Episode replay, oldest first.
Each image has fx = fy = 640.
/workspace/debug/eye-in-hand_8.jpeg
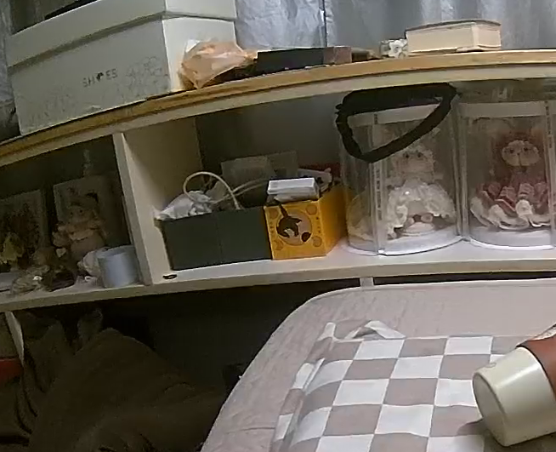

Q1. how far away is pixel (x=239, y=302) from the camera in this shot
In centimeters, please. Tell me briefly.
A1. Estimated at 103 cm.

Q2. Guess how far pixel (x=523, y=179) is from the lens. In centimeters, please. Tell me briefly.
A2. Estimated at 89 cm.

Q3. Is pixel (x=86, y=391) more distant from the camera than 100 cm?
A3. Nope

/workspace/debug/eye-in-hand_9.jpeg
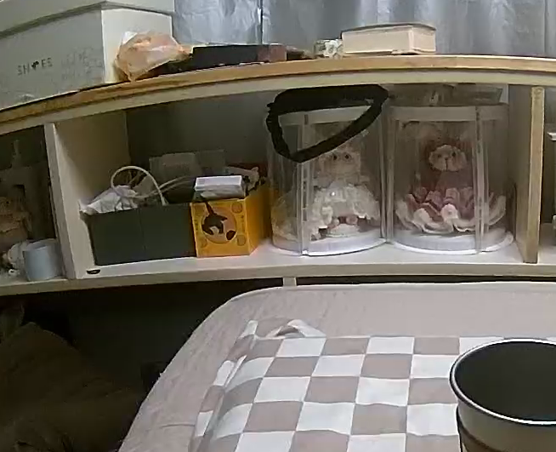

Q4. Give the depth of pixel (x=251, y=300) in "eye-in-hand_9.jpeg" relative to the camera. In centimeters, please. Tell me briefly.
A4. It's 87 cm away.

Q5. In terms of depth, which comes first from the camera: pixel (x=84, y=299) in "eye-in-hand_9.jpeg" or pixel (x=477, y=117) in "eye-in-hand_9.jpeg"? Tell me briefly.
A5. I'd say pixel (x=477, y=117) in "eye-in-hand_9.jpeg".

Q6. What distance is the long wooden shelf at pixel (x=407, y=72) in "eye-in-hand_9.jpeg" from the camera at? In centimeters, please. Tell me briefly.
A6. That's 81 cm.

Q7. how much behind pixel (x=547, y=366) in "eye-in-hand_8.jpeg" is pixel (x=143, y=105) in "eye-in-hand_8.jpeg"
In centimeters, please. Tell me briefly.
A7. Pixel (x=143, y=105) in "eye-in-hand_8.jpeg" is 56 cm farther back.

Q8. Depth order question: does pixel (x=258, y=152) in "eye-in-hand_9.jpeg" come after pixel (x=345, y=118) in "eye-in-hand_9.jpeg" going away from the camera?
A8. Yep

